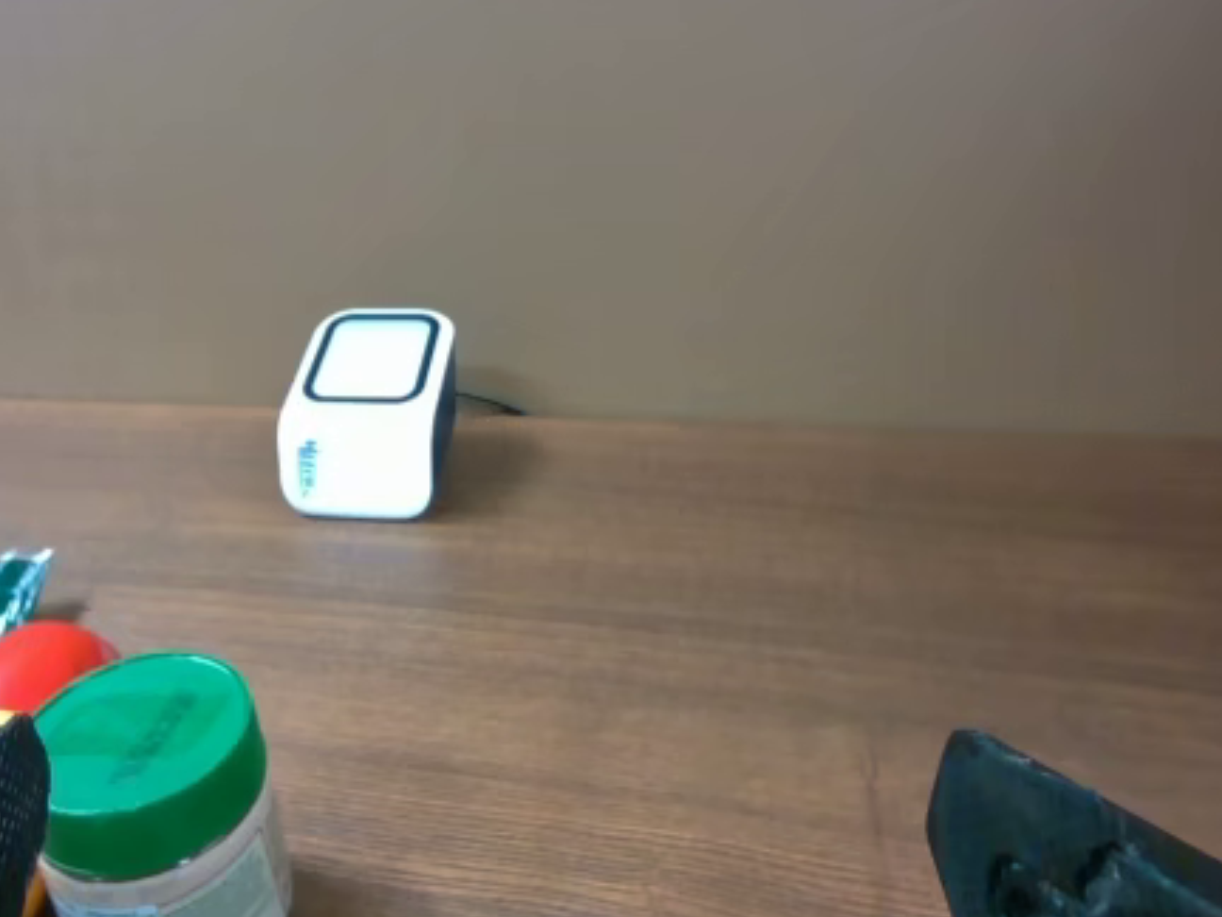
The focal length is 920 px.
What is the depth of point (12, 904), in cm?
8.8
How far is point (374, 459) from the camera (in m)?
0.508
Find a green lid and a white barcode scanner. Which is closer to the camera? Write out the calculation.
Green lid: pixel (148, 731), depth ≈ 23.0 cm
White barcode scanner: pixel (369, 406), depth ≈ 51.5 cm
Compare the depths: 23.0 < 51.5
Closer to the camera: green lid
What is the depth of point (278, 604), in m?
0.453
